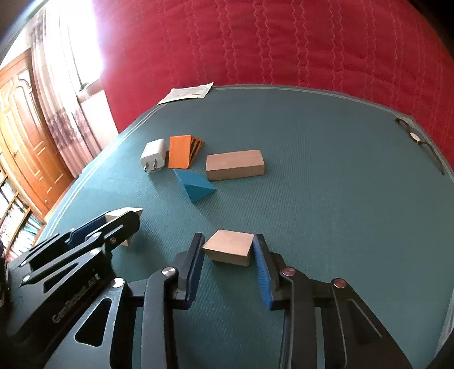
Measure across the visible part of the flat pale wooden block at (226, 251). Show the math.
Real size ~ 2.4 cm
Edge pixels: (224, 263), (230, 230)
Size in pixels = sqrt((230 - 224)**2 + (263 - 230)**2) = 34 px
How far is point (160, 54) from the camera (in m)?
0.409
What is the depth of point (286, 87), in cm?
37.3
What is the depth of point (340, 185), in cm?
15.6
